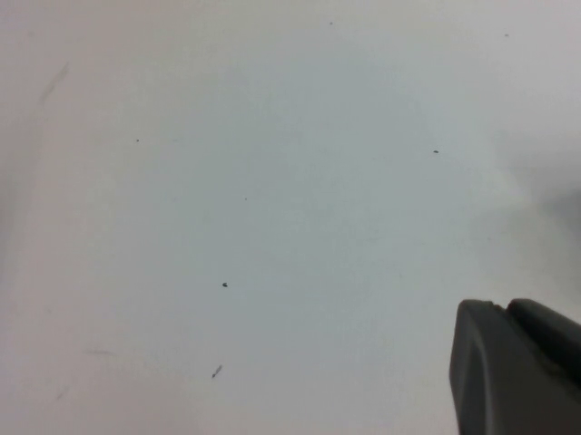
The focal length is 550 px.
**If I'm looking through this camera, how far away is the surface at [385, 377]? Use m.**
0.261 meters

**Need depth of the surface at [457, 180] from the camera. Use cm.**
33.3 centimeters

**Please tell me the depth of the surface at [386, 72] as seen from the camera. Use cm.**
41.8 centimeters

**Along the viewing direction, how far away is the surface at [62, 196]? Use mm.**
369 millimeters

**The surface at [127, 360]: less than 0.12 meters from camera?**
no

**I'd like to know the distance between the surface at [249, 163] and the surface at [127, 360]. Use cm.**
14.9 centimeters

